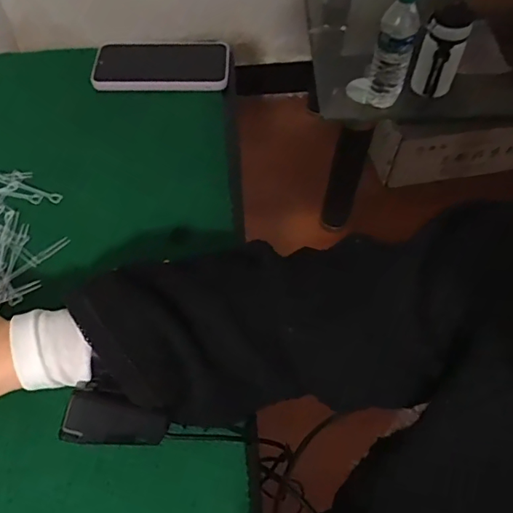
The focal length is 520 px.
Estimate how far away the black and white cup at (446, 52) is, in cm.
98.0
